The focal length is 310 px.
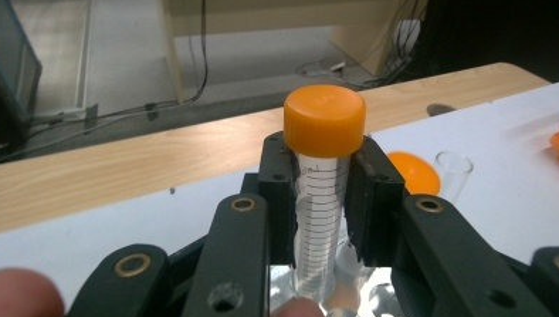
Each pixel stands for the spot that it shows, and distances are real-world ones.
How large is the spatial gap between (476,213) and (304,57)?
6.197 feet

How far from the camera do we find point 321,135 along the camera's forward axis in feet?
0.272

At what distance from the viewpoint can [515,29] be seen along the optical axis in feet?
3.502

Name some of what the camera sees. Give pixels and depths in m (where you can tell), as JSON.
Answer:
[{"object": "uncapped clear tube", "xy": [454, 169]}, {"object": "orange cap", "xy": [325, 124], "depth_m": 0.081}]

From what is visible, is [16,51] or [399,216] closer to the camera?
[399,216]

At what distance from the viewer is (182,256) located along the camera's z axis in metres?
0.070

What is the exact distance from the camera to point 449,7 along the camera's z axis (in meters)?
1.190

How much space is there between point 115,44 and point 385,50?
168.6 cm

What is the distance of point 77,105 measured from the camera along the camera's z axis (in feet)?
4.802

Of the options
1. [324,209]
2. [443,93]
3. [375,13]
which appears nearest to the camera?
[324,209]

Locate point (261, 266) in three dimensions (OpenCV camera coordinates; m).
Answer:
(-0.003, 0.019, 0.055)

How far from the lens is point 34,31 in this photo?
2.034 meters

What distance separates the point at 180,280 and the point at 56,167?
290 millimetres

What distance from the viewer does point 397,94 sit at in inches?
16.81

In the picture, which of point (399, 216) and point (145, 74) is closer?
point (399, 216)

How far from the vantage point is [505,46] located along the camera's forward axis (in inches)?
43.75

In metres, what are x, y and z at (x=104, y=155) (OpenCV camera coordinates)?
(-0.172, -0.003, 0.304)

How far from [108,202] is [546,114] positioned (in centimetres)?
50.2
